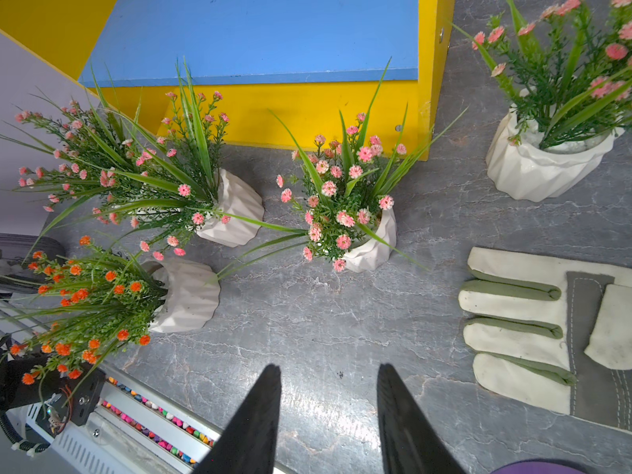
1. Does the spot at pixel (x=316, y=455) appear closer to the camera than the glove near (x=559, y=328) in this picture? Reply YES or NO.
NO.
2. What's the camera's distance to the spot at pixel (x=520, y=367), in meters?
0.247 meters.
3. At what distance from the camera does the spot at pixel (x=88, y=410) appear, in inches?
16.4 inches.
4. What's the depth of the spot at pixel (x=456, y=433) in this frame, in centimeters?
26.1 centimeters.
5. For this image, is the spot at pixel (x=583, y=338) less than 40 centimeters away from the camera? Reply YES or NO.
YES.
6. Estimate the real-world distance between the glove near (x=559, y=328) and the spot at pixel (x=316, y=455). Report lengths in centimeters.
27.7 centimeters.
